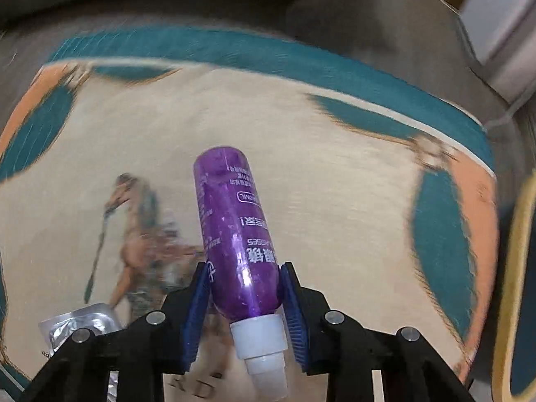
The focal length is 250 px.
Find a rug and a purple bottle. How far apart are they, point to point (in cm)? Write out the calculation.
Rug: at (375, 179), depth ≈ 15.6 cm
Purple bottle: at (238, 246), depth ≈ 10.0 cm
Gap in the image plane ≈ 9.8 cm
Depth gap = 15.6 - 10.0 = 5.6 cm
Distance = sqrt(gap in the image plane^2 + depth gap^2) = sqrt(9.8^2 + 5.6^2) = 11.3 cm
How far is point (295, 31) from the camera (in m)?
0.48
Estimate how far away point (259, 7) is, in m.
0.52
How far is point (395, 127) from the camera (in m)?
0.16
